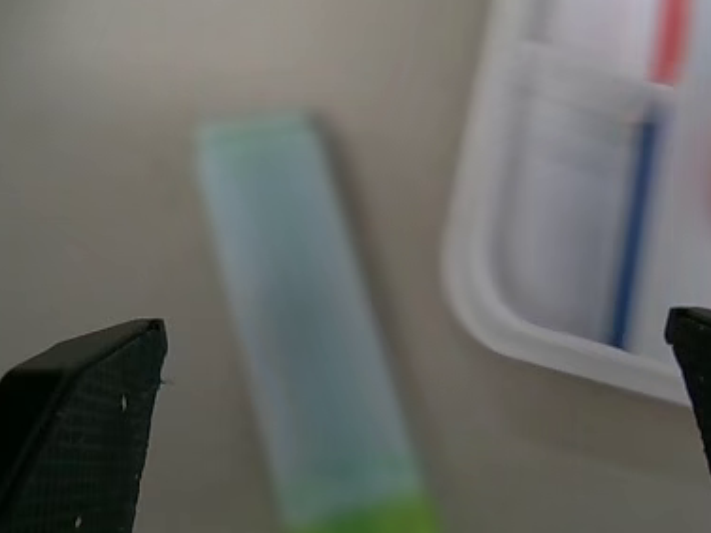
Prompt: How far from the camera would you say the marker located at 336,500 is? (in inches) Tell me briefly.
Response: From the lens, the marker located at 336,500 is about 5.9 in away.

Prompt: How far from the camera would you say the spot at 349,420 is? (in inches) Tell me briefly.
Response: From the lens, the spot at 349,420 is about 6.1 in away.

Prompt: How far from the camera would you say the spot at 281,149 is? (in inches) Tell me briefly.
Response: From the lens, the spot at 281,149 is about 6.7 in away.

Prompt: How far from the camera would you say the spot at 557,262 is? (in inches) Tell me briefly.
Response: From the lens, the spot at 557,262 is about 6.5 in away.

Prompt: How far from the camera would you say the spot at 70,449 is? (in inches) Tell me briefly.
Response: From the lens, the spot at 70,449 is about 2.8 in away.

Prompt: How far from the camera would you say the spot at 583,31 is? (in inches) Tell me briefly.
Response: From the lens, the spot at 583,31 is about 7.2 in away.

